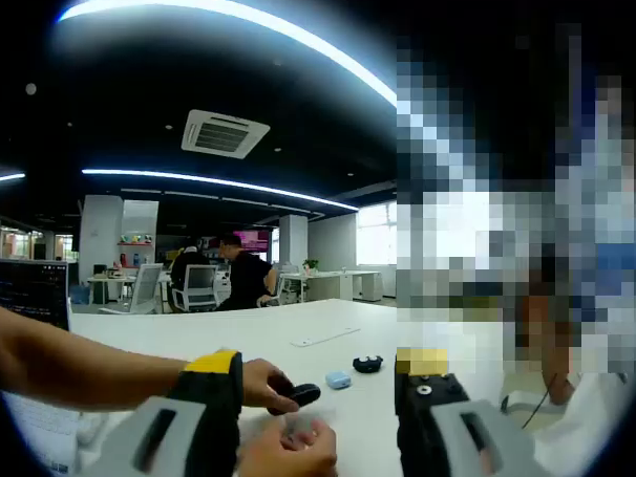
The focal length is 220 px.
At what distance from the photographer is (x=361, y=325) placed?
2.840ft

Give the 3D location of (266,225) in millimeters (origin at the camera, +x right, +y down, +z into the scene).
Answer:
(-1536, -378, 6444)

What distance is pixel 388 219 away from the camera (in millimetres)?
5345

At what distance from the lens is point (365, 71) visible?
1.371m

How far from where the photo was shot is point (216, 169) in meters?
3.445

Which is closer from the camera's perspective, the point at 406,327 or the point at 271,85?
the point at 406,327

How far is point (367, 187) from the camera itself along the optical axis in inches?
184.18

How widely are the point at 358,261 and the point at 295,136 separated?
153.93 inches

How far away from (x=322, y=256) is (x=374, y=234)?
180.0 cm

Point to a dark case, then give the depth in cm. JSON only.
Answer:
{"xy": [302, 395], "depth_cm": 29.7}

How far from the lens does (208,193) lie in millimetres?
4695

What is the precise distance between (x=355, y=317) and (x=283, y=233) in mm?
5551

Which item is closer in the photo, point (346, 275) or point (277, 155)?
point (277, 155)

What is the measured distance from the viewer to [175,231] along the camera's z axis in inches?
204.82

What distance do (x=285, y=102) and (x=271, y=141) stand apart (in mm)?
828

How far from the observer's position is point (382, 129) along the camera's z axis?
101.51 inches

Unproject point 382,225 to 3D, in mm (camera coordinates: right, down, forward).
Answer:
(1626, -325, 5434)

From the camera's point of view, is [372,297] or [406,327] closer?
[406,327]
